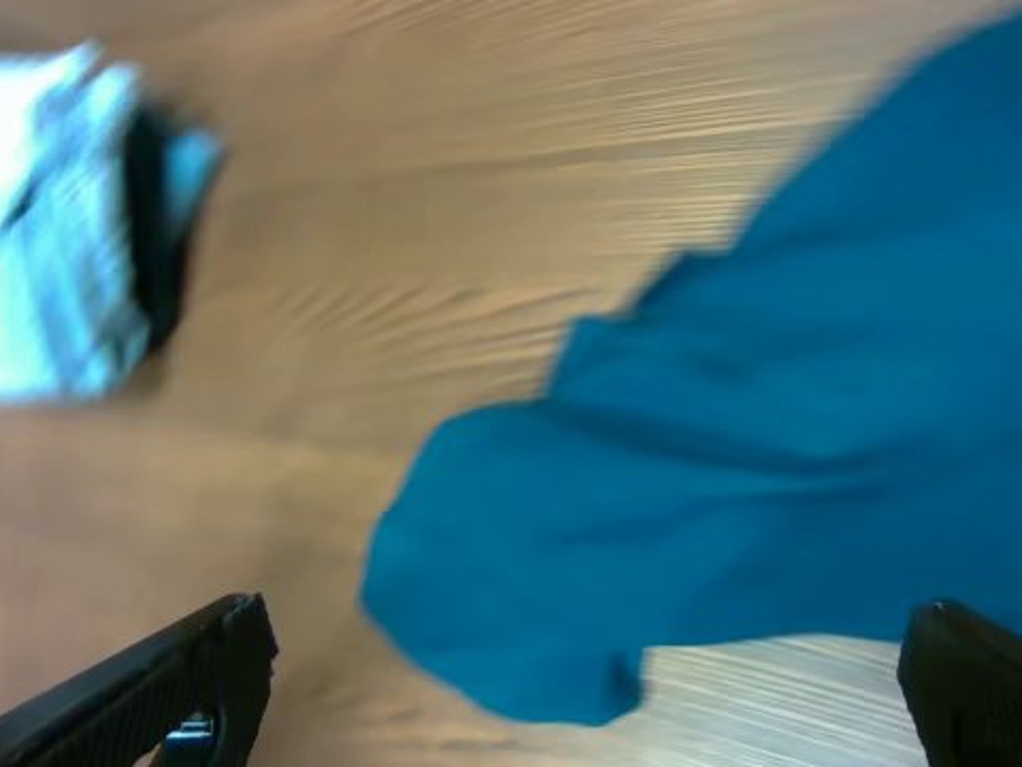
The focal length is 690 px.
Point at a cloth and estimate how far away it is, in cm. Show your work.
Pixel: (30, 329)
Edge pixels: (16, 57), (32, 400)
Size in pixels = sqrt((32 - 16)^2 + (400 - 57)^2) = 343 px
True size: about 27.6 cm
Depth = focal length * true size / size in pixels = 690 * 27.6 / 343 = 55.5 cm
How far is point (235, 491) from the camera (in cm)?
54.6
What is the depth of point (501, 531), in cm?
39.0
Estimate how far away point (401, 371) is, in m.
0.491
